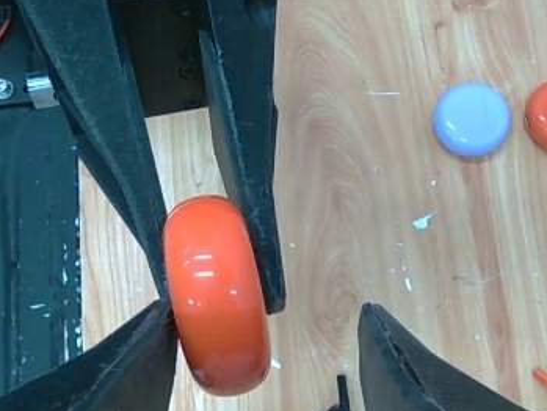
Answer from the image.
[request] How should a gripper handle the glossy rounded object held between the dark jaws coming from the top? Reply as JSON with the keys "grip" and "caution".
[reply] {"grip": "Close gently on opposite sides of its rounded body", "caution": "The surface looks smooth and may slip, and the other jaws must let go before it is pulled away"}
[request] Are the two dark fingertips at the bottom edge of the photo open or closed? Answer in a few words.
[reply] Open, with a gap between them.
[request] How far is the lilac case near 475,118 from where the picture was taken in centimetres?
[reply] 39.5 centimeters.
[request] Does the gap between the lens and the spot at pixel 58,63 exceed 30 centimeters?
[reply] No.
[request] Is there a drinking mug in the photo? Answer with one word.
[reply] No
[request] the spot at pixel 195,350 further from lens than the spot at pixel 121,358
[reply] Yes.
